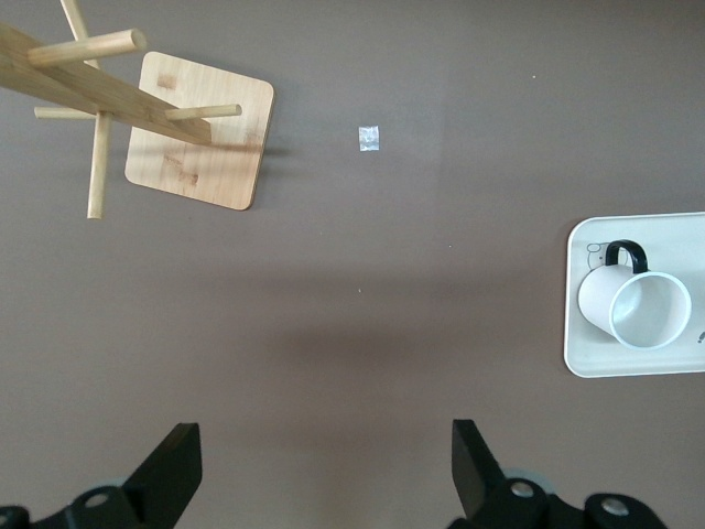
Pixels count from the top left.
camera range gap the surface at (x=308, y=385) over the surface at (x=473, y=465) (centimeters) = 47.2
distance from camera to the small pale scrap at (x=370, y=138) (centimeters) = 53.6
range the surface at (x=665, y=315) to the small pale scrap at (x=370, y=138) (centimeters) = 42.6
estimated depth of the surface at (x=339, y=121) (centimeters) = 53.2
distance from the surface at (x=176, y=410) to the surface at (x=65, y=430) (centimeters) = 16.4
